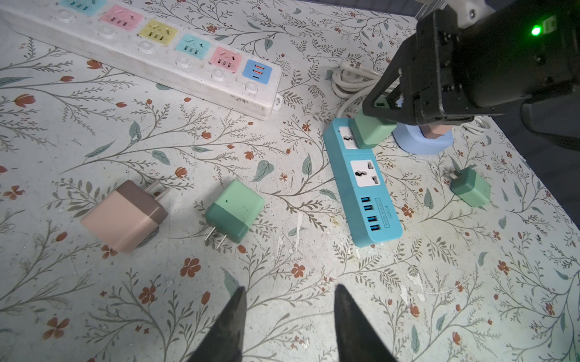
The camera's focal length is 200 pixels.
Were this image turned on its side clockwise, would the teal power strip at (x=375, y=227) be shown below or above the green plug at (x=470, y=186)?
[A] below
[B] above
B
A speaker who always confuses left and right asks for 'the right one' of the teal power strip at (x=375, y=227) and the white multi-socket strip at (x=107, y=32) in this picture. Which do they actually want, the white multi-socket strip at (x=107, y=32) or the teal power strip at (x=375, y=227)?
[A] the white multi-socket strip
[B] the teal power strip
A
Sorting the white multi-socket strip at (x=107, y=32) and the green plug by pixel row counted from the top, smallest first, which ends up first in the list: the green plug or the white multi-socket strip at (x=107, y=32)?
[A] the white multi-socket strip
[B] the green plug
A
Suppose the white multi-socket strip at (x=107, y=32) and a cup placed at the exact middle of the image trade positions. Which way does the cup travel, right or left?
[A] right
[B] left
B
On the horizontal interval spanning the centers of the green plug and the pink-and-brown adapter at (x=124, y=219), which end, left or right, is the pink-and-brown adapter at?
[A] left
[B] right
A
